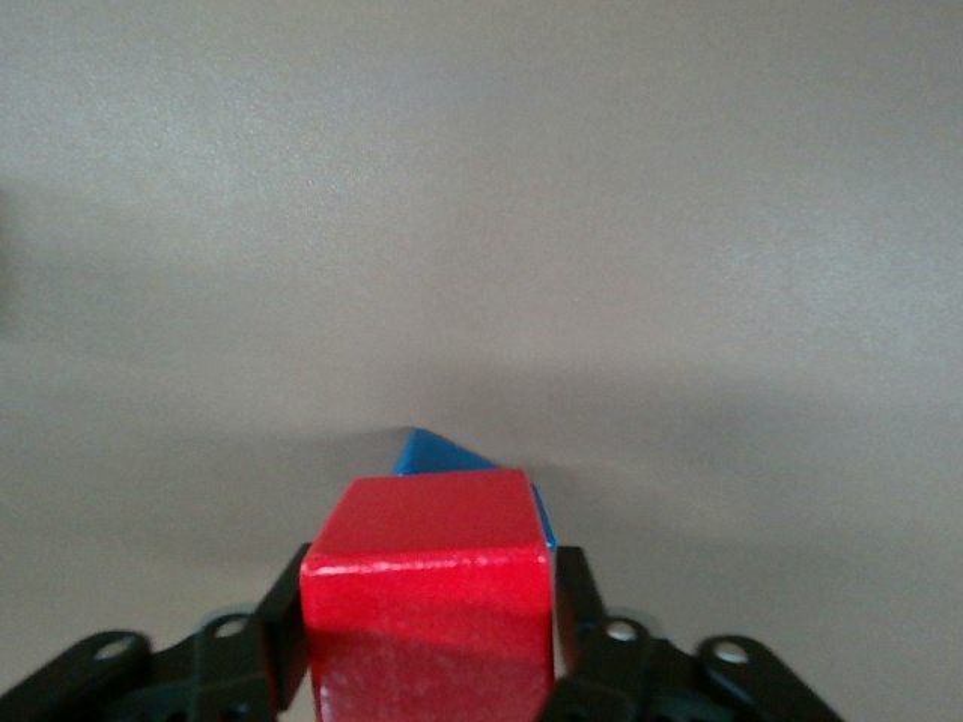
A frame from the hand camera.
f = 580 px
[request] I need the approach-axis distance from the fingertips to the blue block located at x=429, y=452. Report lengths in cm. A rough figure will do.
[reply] 4 cm.
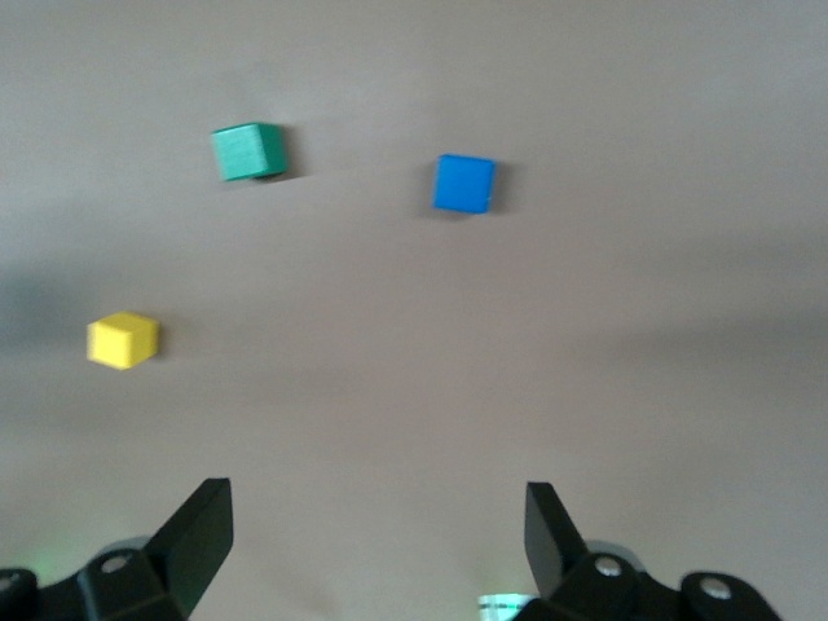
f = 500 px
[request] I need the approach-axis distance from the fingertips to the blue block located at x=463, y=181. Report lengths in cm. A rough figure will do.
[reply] 32 cm.
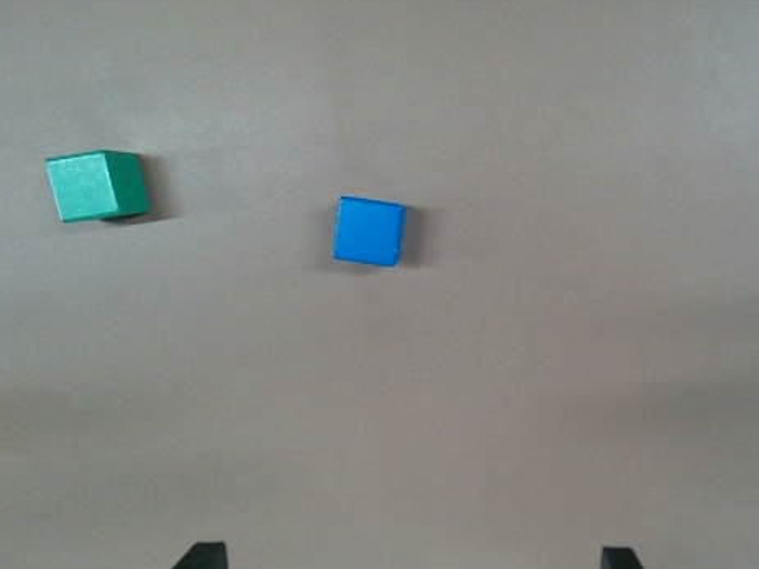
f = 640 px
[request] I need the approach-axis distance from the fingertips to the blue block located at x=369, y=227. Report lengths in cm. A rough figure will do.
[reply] 35 cm.
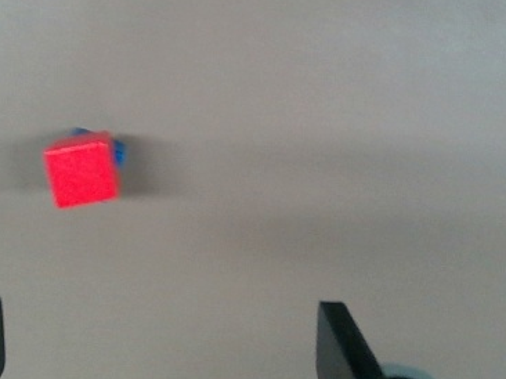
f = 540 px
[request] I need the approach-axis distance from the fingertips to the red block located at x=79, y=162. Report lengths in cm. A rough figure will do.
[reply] 26 cm.
